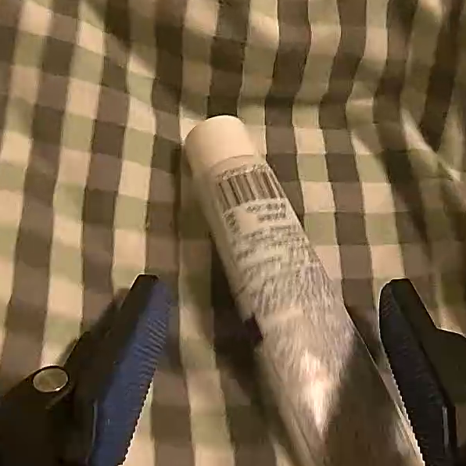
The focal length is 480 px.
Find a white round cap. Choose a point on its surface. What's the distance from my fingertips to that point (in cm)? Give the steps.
Where the fingertips would meet: at (270, 290), depth ≈ 13.1 cm
White round cap: at (214, 141), depth ≈ 12.6 cm
Forward = object depth - fingertip depth = 12.6 - 13.1 = -0.5 cm
Right of the fingertips ≈ -1.5 cm
Down from the fingertips ≈ -4.1 cm
Total distance = √(forward² + right² + down²) = √((-0.5)² + (-1.5)² + (-4.1)²) = 4.4 cm
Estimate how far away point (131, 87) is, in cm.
13.9
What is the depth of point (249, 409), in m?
0.10
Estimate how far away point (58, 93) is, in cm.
12.6
